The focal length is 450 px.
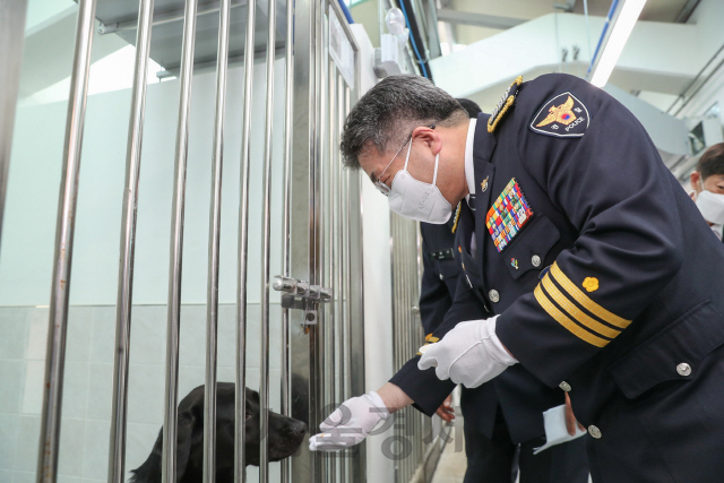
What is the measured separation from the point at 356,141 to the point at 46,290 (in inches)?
67.4

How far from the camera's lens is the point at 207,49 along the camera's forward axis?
1.95 meters

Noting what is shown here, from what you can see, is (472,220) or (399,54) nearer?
(472,220)

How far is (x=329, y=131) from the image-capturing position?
152 cm

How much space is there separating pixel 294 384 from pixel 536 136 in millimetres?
869

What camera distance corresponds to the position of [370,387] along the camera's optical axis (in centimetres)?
166

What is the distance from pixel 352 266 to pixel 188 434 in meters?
0.74

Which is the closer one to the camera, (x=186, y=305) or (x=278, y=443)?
(x=278, y=443)

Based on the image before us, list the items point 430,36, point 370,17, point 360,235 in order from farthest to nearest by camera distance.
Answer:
point 430,36, point 370,17, point 360,235

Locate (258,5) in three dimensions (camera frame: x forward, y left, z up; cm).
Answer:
(164, 38, 87)

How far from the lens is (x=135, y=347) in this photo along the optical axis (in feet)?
6.63

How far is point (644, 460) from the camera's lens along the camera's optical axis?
794mm

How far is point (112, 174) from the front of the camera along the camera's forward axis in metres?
2.04

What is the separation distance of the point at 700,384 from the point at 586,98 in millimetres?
514

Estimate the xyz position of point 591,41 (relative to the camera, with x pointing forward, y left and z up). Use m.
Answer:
(4.66, -2.38, 2.08)

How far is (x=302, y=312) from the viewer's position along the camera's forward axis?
3.96 feet

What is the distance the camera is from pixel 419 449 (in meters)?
2.63

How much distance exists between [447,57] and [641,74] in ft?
7.24

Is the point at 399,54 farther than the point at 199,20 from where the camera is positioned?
Yes

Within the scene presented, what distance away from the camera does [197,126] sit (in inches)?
81.7

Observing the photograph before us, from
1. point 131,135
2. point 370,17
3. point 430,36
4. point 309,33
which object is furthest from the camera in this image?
point 430,36

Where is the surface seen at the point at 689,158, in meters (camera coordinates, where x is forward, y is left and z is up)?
(5.86, -4.27, 1.08)

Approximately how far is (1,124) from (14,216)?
1753 millimetres
